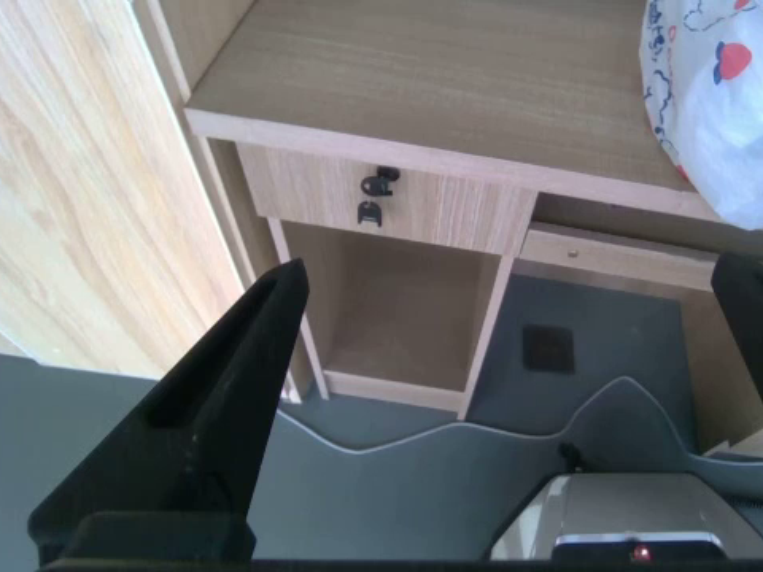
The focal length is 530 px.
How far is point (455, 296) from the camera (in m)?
1.063
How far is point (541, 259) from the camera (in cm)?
57.2
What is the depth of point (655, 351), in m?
1.156
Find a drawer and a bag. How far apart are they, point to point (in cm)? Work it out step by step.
Drawer: at (447, 212), depth ≈ 53.2 cm
Bag: at (743, 134), depth ≈ 37.8 cm
Difference across the image ≈ 22.0 cm
Depth difference = 53.2 - 37.8 = 15.4 cm
Total distance = sqrt(difference across the image^2 + depth difference^2) = sqrt(22.0^2 + 15.4^2) = 26.9 cm
